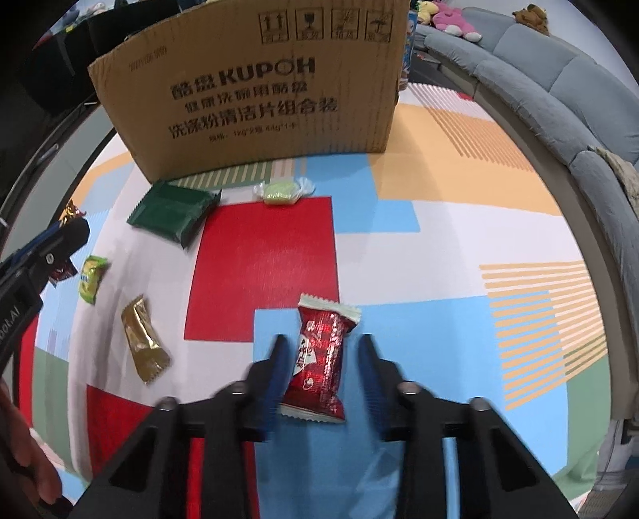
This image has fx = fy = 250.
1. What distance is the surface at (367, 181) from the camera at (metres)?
Roughly 0.186 metres
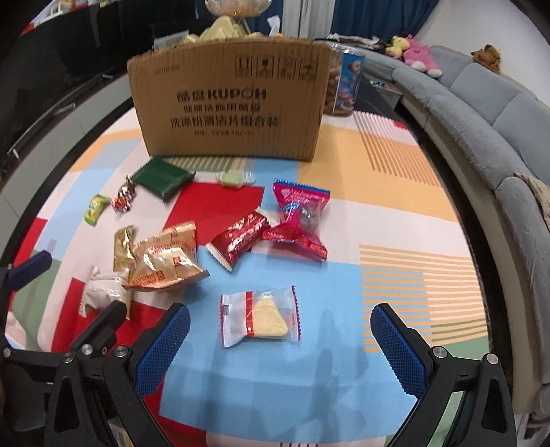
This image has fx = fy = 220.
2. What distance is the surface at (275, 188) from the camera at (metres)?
Roughly 0.212 metres
